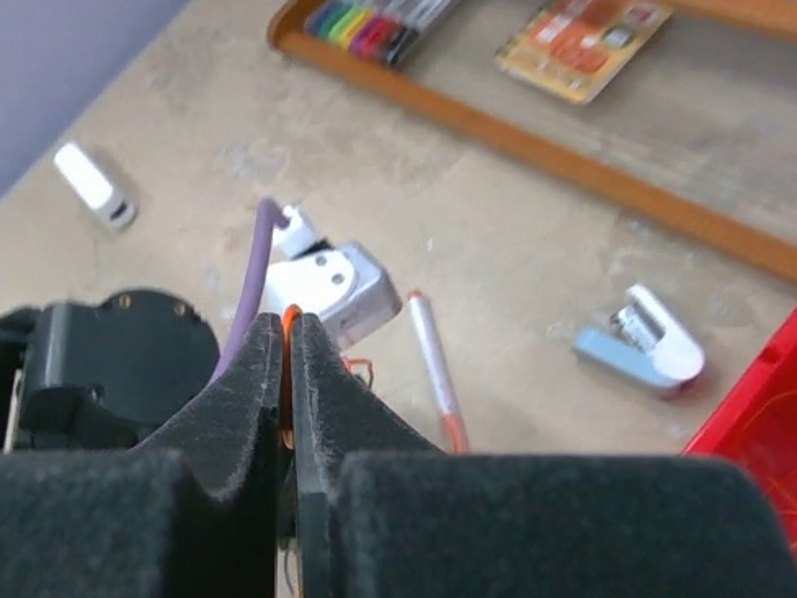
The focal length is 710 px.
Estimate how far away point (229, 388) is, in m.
0.100
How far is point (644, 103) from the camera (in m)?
0.505
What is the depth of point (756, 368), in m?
0.329
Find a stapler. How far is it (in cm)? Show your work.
Pixel: (654, 352)
Endpoints: (611, 319), (677, 391)
Size in the image = √((677 − 611)² + (391 − 319)²) = 98 px
True size ≈ 5.6 cm
Distance from the camera = focal length × true size / size in the image = 710 × 5.6 / 98 = 40.6 cm
